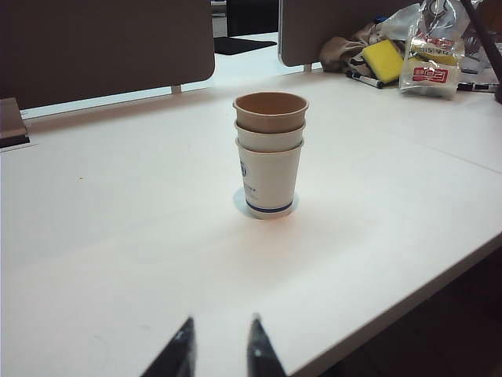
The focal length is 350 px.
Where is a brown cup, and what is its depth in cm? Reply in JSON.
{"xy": [278, 106], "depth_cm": 38.5}
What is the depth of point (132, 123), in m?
0.67
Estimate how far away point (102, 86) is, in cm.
73.9
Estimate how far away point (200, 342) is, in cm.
26.3
